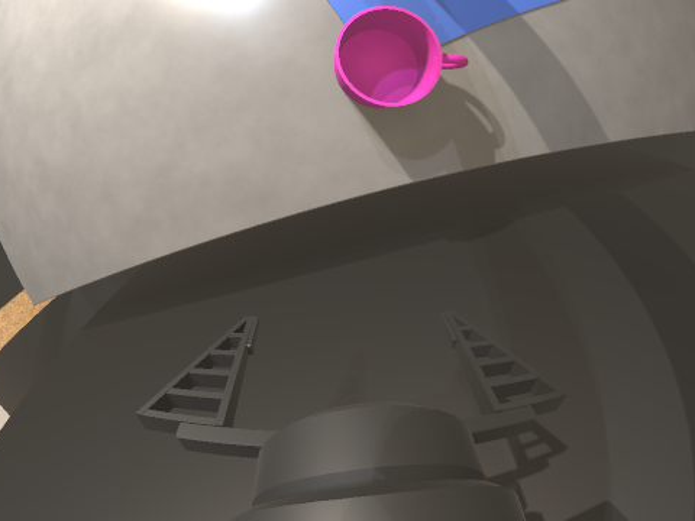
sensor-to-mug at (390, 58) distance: 11.3 inches
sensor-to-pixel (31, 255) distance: 14.2 inches
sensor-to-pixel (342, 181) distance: 13.8 inches
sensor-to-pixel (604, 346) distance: 8.2 inches
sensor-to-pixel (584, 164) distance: 24.1 inches
